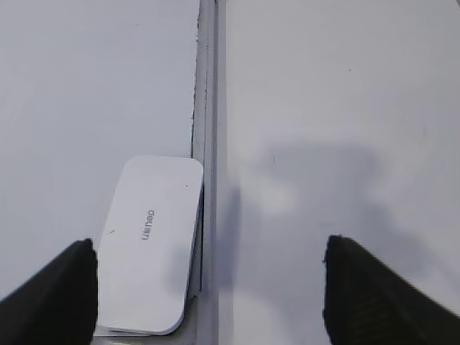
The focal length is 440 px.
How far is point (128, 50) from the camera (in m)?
0.454
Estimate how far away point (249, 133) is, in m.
0.393
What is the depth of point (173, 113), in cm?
39.7
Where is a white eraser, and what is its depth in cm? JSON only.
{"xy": [145, 249], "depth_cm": 29.3}
